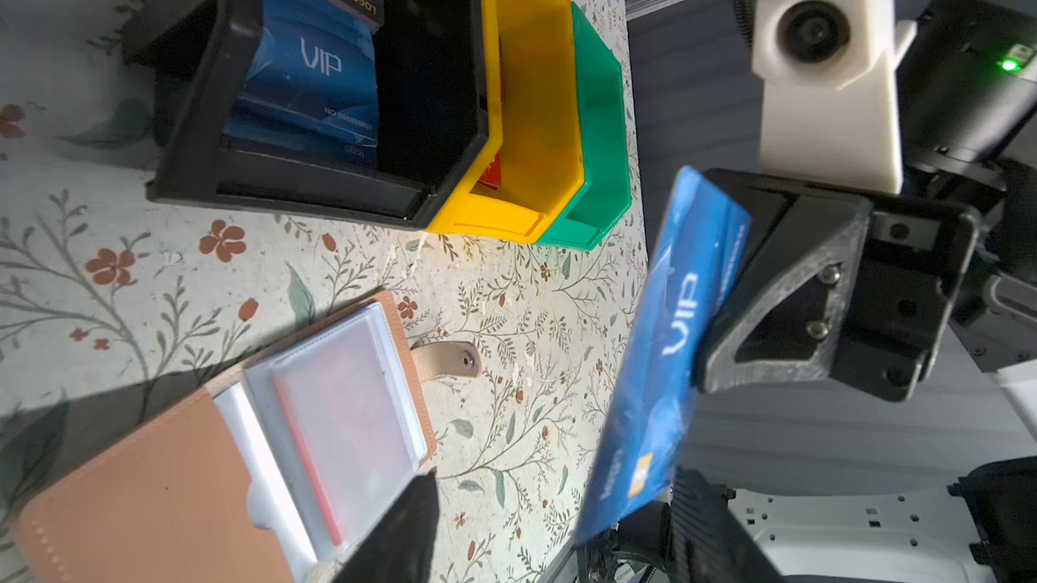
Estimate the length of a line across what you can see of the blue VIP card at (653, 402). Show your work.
Physical size ≈ 8.4 cm
Edges: (620, 518), (717, 188)
Apparent size = √((717 - 620)² + (518 - 188)²) = 344 px
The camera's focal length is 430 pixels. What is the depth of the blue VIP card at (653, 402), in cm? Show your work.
Distance = focal length · physical size / apparent size = 430 · 8.4 / 344 = 10.5 cm
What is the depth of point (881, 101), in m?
0.14
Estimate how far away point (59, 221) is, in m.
0.14
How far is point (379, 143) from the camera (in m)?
0.25
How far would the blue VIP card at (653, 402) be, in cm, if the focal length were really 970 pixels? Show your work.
Distance = focal length · physical size / apparent size = 970 · 8.4 / 344 = 23.7 cm
